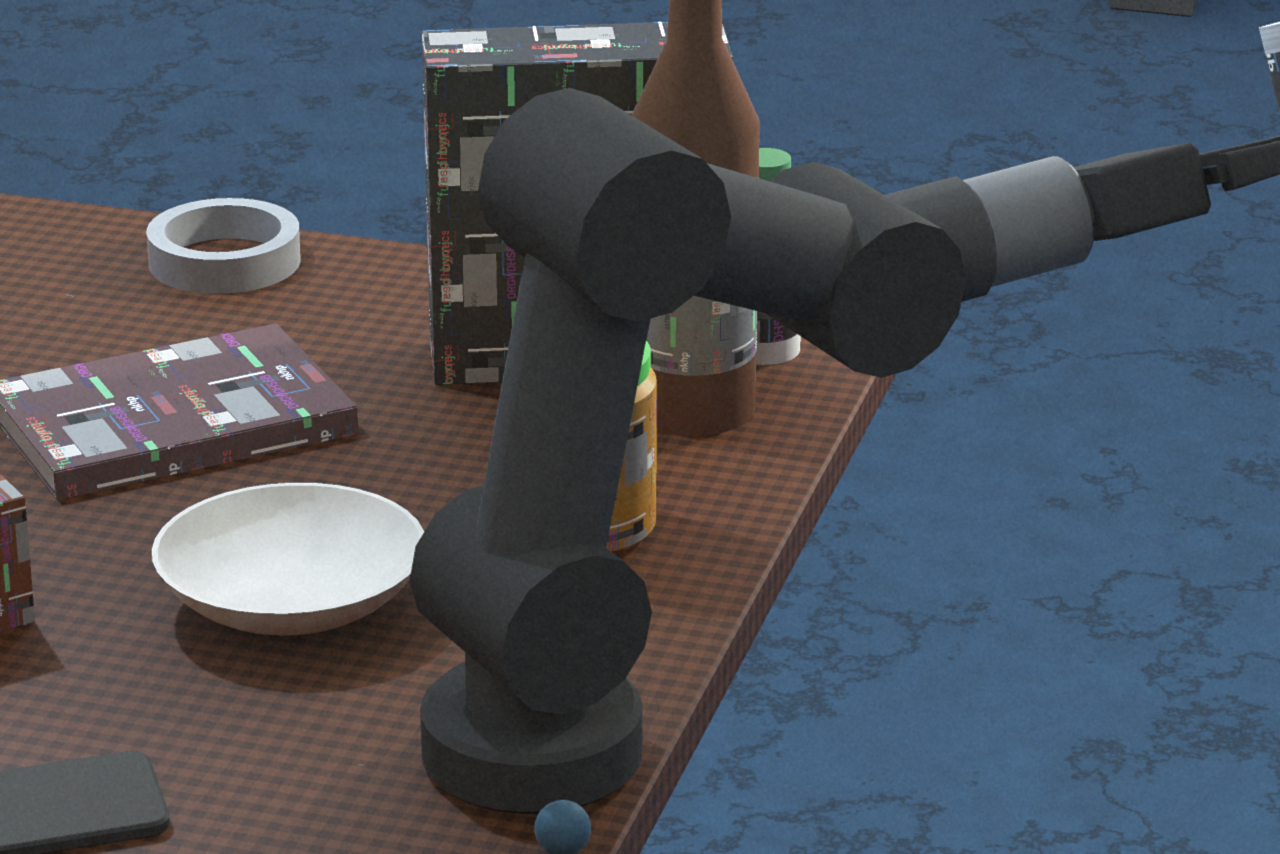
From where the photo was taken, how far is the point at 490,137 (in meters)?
2.276

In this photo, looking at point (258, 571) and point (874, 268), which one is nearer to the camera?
point (874, 268)

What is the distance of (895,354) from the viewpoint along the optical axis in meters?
1.991

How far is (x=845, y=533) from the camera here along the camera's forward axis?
4064 millimetres

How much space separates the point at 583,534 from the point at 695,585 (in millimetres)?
254

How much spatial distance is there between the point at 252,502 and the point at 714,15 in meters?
0.383

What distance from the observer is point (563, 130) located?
1.827m

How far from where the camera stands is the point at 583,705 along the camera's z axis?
1901 millimetres

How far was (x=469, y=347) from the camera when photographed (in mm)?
2336

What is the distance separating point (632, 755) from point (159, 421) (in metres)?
0.464

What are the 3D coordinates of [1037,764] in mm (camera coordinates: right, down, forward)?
(378, 321, 3651)

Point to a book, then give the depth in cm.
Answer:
(171,410), 227.4 cm

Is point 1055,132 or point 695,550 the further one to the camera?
point 1055,132

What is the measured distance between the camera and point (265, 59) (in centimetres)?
529.3

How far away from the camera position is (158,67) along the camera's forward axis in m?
5.266

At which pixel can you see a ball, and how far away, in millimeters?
(562, 828), 1862 millimeters

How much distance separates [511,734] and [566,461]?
151mm

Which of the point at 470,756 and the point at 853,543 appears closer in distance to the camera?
the point at 470,756

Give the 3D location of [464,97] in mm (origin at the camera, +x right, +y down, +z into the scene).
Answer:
(-104, -194, 2263)
